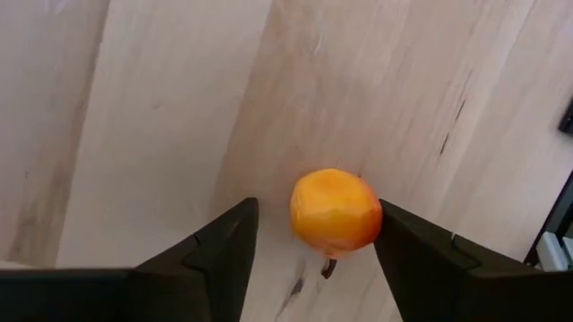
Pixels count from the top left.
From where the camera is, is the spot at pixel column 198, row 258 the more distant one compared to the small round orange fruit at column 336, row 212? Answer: No
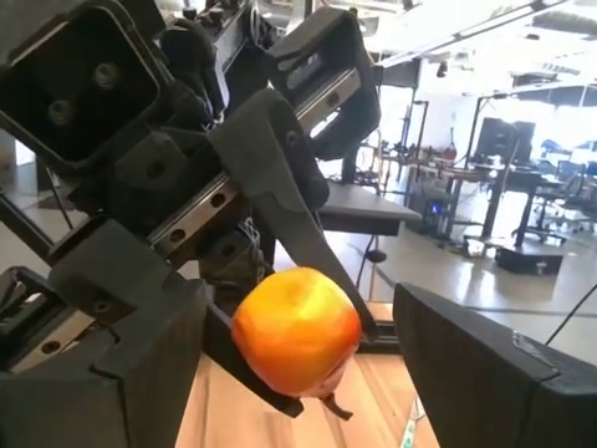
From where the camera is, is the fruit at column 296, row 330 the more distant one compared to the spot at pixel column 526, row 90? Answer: No
